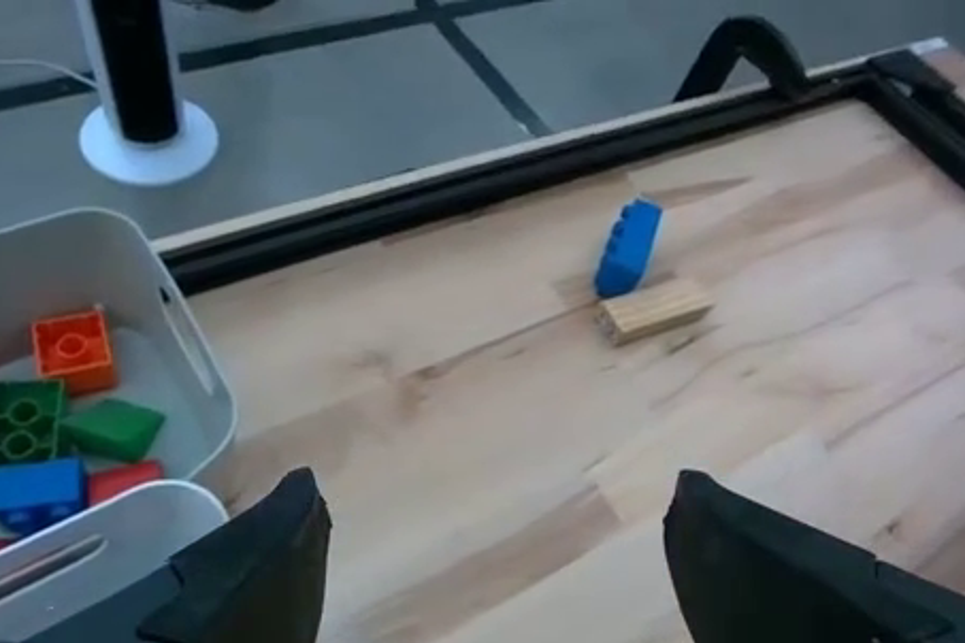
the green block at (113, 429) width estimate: 3.8 centimetres
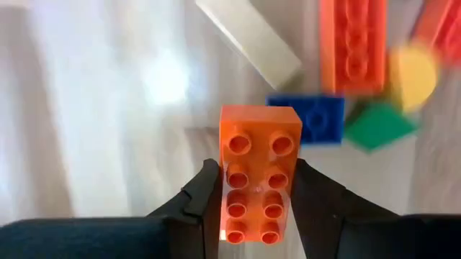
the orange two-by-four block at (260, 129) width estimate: 2.8 centimetres
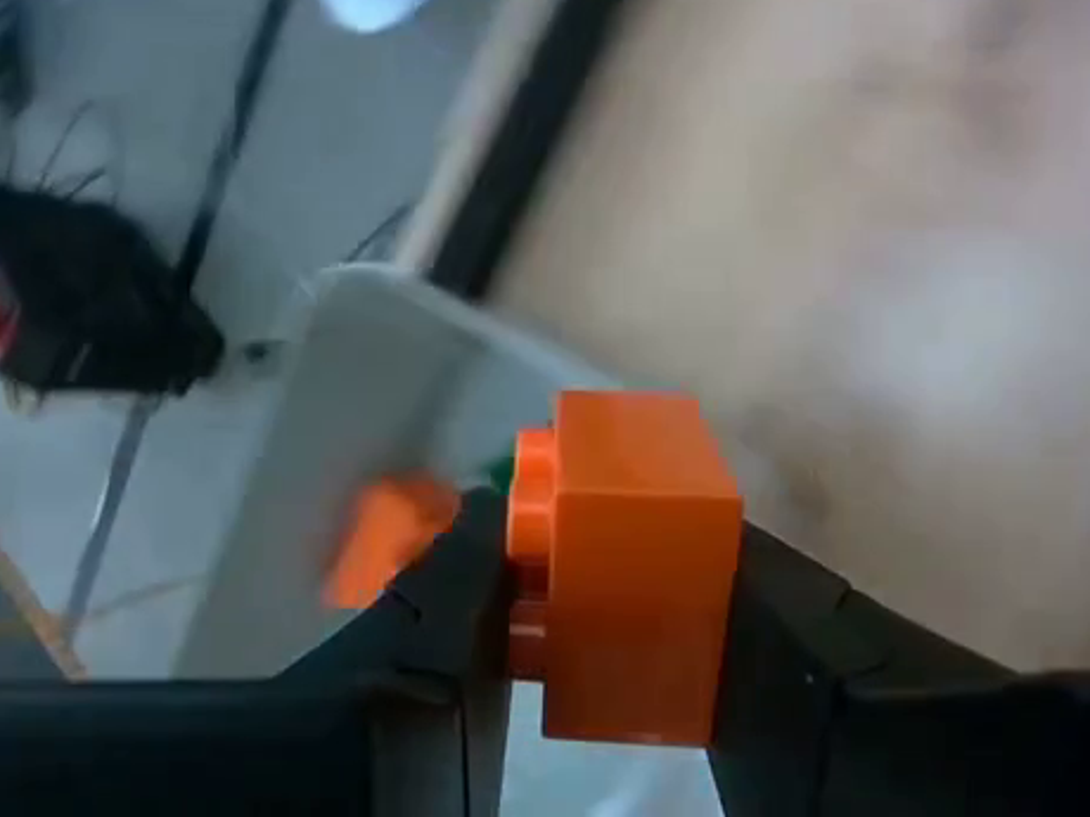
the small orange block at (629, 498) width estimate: 2.4 centimetres
